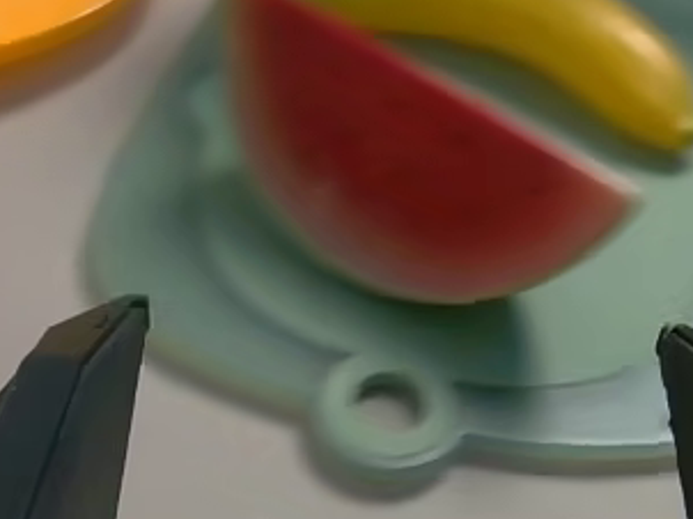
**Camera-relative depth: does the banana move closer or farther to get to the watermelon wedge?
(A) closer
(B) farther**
A

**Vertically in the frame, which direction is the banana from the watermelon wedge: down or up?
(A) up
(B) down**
A

